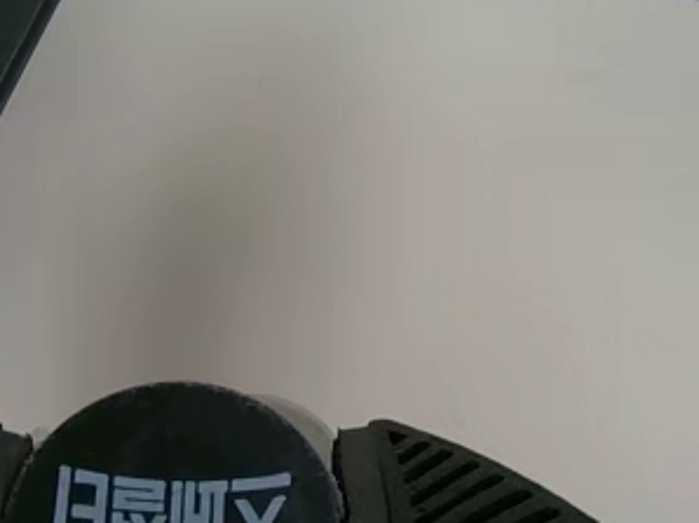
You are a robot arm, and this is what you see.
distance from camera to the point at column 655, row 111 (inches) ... 14.5
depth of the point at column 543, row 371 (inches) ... 12.4
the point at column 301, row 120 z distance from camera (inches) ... 14.2
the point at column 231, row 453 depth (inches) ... 4.1
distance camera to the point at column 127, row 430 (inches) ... 4.1
